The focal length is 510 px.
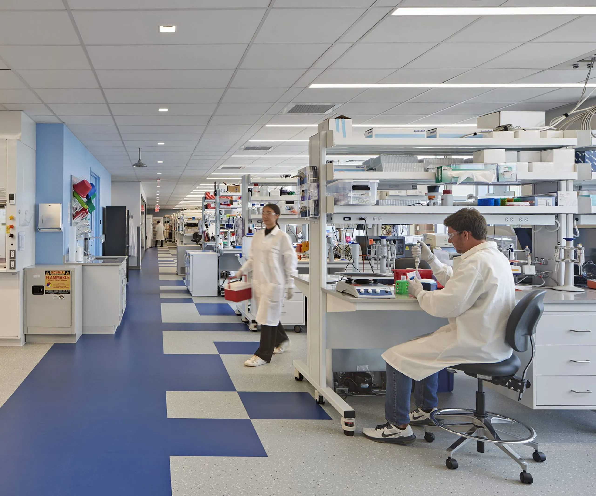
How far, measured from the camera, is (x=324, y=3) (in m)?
3.38

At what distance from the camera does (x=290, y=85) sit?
537 cm

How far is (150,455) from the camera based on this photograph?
112 inches

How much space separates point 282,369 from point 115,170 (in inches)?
374

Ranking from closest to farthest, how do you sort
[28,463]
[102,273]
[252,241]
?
1. [28,463]
2. [252,241]
3. [102,273]

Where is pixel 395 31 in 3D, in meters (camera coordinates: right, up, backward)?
(0.74, 1.66, -3.92)

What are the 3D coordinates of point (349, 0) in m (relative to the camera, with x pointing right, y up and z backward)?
(0.33, 1.62, -3.35)

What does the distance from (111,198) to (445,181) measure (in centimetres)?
1379

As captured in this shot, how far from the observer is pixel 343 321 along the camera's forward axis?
146 inches

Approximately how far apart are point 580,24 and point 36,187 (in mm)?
6013

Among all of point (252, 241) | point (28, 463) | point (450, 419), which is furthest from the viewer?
point (252, 241)

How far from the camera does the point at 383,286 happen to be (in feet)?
11.0

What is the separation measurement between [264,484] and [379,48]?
3454 mm

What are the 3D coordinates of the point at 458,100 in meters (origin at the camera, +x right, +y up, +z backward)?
(1.92, 1.77, -6.14)

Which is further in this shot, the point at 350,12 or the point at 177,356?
the point at 177,356

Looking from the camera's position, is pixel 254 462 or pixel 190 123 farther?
pixel 190 123

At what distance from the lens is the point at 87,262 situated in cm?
675

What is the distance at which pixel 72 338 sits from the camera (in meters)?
5.71

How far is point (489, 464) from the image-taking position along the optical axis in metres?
2.81

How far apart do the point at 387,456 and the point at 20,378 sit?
3.16 meters

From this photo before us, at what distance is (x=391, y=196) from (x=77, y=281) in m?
3.83

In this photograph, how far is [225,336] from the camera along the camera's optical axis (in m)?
5.96

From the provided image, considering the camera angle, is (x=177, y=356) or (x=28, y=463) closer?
(x=28, y=463)
